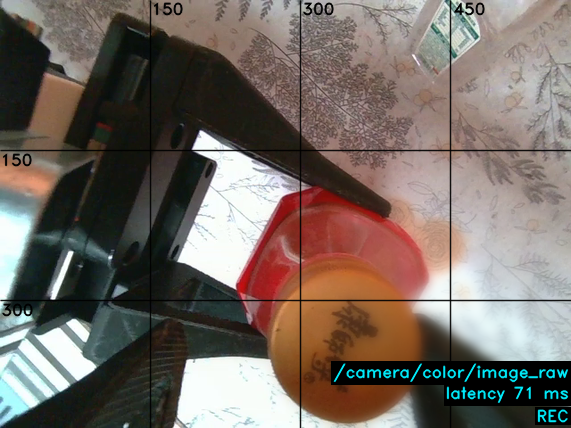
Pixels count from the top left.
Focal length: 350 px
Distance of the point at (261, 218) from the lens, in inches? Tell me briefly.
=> That's 11.5 in.
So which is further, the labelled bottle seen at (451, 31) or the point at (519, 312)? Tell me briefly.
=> The point at (519, 312), I'd say.
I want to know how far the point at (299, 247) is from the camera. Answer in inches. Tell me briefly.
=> The depth is 4.2 in.
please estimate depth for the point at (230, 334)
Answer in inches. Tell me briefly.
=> 4.4 in from the camera.
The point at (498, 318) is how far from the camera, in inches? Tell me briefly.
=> Close to 10.9 in.
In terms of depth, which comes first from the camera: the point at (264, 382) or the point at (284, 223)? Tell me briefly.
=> That would be the point at (284, 223).
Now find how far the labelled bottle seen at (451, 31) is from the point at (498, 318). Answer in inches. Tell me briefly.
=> About 8.6 in apart.
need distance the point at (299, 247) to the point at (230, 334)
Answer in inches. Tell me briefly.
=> My estimate is 1.5 in.
